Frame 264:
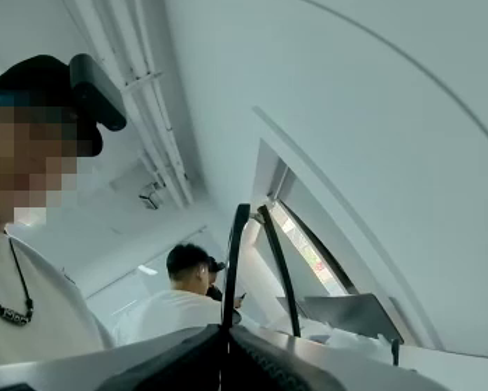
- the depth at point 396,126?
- 17.1in.
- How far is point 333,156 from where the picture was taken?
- 26.4in.
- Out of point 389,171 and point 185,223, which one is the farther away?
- Point 185,223.
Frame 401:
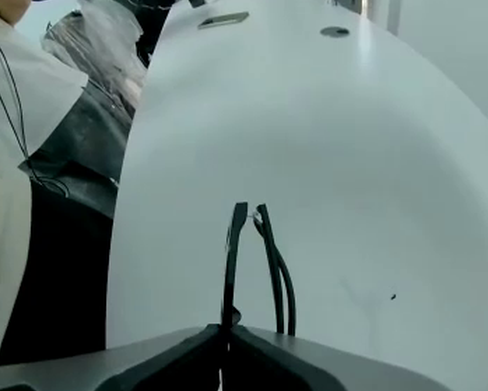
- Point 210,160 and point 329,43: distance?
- 13.9in.
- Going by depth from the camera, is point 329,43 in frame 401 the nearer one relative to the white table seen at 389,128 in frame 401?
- No.
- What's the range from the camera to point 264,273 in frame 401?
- 7.8in.
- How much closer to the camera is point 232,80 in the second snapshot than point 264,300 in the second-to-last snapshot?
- 75.0in.
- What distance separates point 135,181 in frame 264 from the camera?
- 106.5in.
